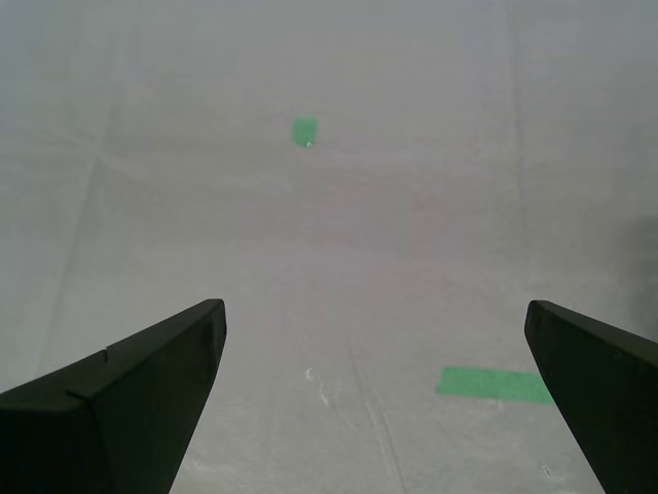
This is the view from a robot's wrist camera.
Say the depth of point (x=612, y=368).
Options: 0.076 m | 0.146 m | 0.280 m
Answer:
0.076 m
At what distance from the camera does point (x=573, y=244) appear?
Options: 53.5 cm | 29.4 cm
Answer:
29.4 cm
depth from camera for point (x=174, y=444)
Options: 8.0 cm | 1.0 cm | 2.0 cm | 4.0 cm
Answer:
8.0 cm
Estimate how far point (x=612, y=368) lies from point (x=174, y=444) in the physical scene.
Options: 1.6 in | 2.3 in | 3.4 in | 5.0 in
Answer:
3.4 in
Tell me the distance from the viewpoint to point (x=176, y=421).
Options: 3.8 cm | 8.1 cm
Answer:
8.1 cm
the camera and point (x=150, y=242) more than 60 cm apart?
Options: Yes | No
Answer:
No
